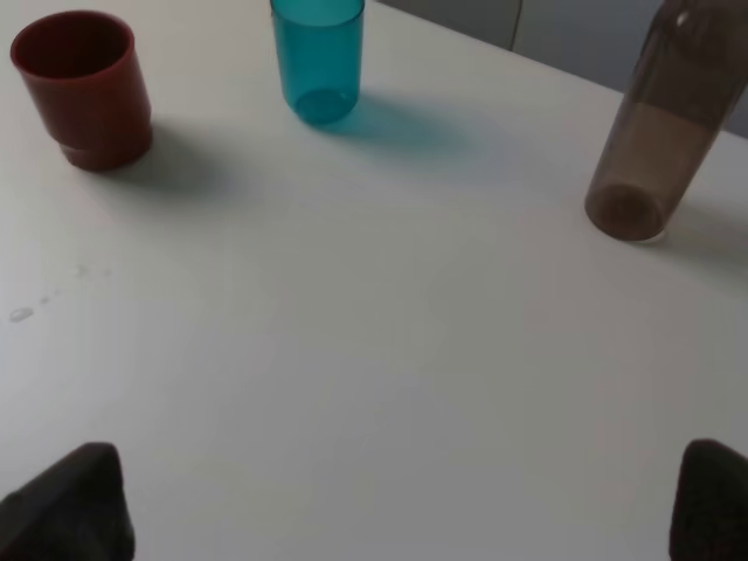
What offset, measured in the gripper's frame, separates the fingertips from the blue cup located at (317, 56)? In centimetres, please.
left by 3 cm, then up by 2 cm, then forward by 45 cm
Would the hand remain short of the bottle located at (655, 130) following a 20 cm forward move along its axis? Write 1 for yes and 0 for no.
1
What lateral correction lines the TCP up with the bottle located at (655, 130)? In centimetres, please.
right by 18 cm
